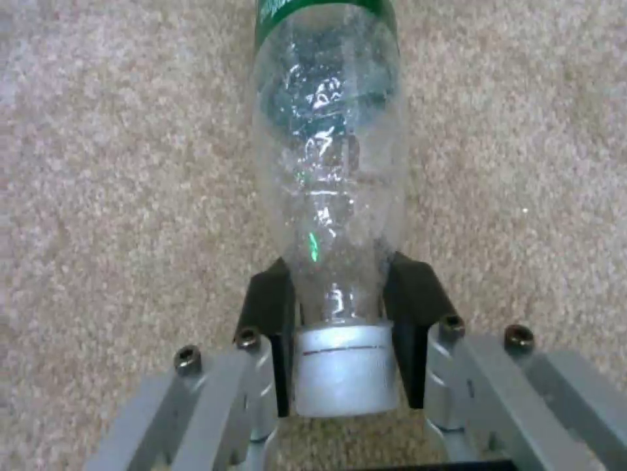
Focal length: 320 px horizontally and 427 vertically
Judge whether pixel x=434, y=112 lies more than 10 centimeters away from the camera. Yes.
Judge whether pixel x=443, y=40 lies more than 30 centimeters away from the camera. No.
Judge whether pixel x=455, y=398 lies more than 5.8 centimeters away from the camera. Yes.
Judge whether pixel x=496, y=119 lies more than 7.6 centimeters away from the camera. Yes.
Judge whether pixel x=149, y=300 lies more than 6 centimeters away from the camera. Yes.
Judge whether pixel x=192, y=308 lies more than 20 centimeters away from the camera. No.
